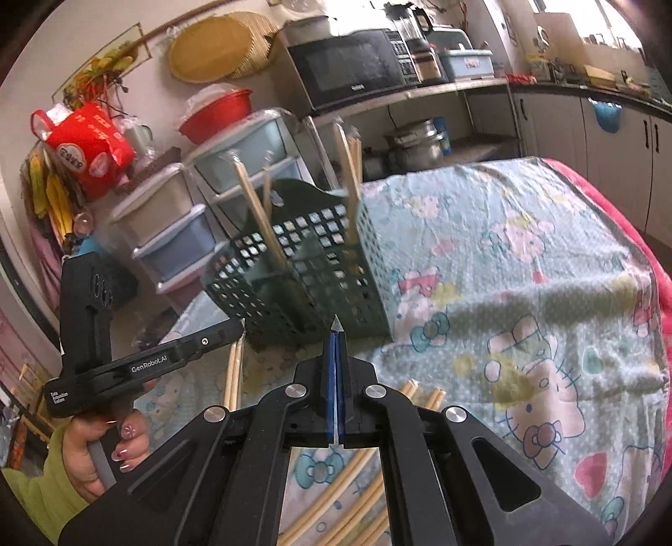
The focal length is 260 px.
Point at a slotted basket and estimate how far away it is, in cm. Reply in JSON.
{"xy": [341, 279], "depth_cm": 20.7}
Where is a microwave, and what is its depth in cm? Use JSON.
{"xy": [318, 76], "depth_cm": 64.3}
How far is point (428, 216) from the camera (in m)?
0.386
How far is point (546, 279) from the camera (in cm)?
20.0
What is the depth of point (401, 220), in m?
0.410
